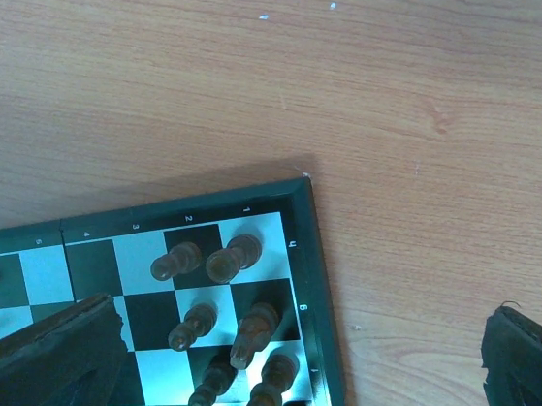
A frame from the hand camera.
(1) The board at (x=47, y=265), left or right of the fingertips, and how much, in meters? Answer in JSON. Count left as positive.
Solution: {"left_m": 0.147}
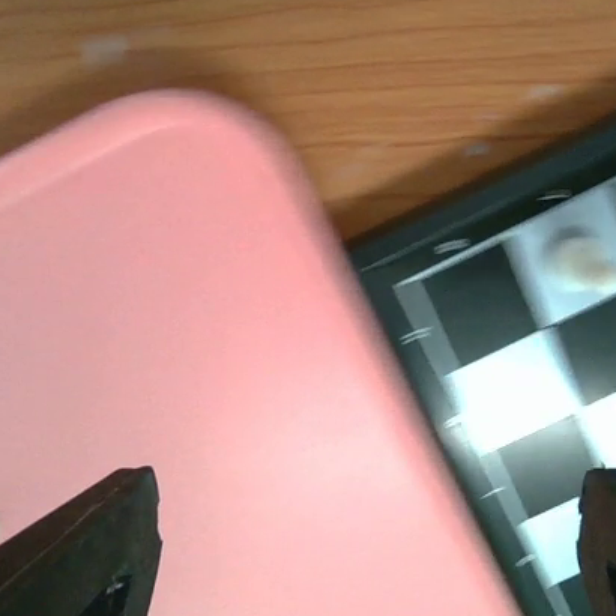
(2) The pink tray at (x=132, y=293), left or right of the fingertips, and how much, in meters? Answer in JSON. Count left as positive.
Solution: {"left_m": 0.071}
